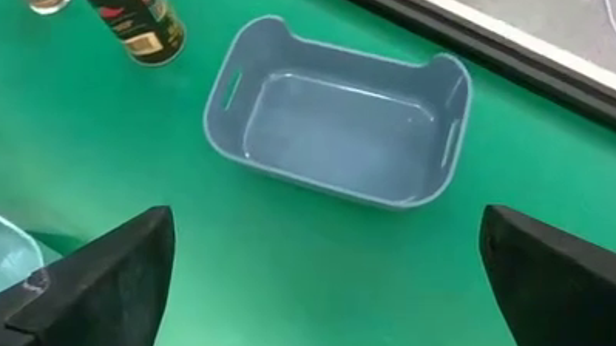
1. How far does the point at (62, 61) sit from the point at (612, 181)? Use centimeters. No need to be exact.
43 centimeters
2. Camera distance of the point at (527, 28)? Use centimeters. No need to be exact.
131 centimeters
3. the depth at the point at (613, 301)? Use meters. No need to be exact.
0.07 meters
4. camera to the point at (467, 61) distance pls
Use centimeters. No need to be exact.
38 centimeters
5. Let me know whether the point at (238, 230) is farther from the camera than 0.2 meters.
yes
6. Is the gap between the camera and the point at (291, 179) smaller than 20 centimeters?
no
